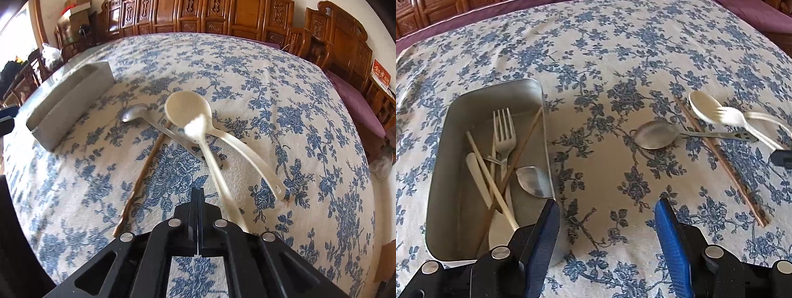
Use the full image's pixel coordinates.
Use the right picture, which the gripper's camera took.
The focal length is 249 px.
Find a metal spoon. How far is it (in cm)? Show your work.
Position in the image: (535, 181)
Opposite edges: (520, 186), (548, 179)
Span in pixels = sqrt((548 - 520)^2 + (186 - 179)^2) = 29 px
Physical span: about 3.0 cm
Distance = focal length * physical span / span in pixels = 249 * 3.0 / 29 = 25.8 cm
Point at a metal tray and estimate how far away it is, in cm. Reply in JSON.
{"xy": [455, 158], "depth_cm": 25.0}
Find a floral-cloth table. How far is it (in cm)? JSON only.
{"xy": [629, 49], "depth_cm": 42.2}
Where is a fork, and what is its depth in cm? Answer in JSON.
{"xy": [505, 129], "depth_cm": 28.5}
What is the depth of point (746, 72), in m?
0.388
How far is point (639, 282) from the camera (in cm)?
18.9
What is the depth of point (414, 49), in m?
0.512
